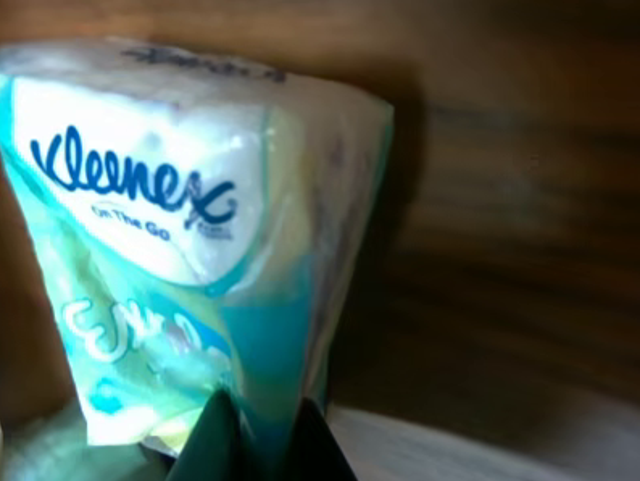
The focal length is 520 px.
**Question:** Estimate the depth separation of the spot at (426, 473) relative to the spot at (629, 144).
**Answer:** 0.030 meters

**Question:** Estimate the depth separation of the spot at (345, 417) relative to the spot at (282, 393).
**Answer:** 0.030 meters

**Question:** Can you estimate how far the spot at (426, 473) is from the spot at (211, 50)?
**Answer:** 0.085 meters

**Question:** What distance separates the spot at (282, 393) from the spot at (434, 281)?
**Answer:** 0.030 meters

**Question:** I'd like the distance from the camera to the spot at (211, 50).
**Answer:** 0.089 meters

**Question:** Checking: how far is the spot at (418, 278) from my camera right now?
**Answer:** 0.086 meters

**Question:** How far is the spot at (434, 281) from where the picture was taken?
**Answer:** 0.085 meters

